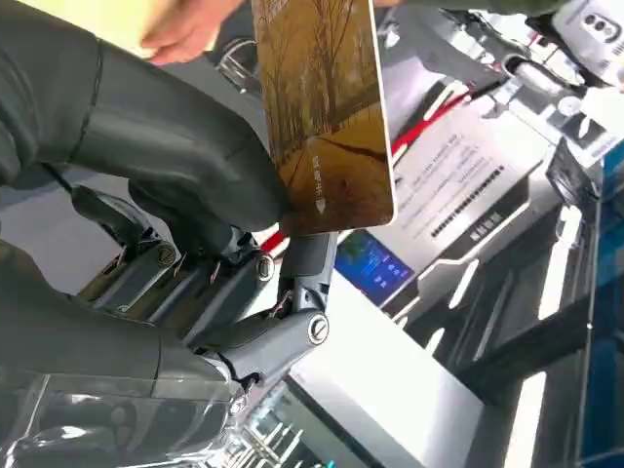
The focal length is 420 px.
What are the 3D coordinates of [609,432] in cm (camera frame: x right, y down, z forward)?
(149.5, 100.0, 216.3)

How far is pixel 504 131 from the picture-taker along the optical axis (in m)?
5.612

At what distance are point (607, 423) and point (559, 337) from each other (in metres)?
1.060

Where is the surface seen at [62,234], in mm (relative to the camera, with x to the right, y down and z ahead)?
(-1191, 2, 1941)

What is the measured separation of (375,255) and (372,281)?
37.6 centimetres

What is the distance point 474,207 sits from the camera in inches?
233.07

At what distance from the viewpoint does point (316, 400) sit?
3426 mm

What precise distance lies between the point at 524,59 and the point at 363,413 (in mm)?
2544

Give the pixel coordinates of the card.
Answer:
[327,108]

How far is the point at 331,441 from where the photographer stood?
11.502 ft

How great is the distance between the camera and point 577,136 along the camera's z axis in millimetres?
5366

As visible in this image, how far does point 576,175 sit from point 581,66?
3.576 meters

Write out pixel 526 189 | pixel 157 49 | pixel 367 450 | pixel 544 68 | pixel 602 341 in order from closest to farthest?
1. pixel 157 49
2. pixel 544 68
3. pixel 602 341
4. pixel 367 450
5. pixel 526 189

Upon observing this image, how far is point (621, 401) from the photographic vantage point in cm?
235.0

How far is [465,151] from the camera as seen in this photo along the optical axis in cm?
583.3

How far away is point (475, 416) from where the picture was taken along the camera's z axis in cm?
353.1

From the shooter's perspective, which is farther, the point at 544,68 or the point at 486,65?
the point at 486,65

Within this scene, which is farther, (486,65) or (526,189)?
(526,189)
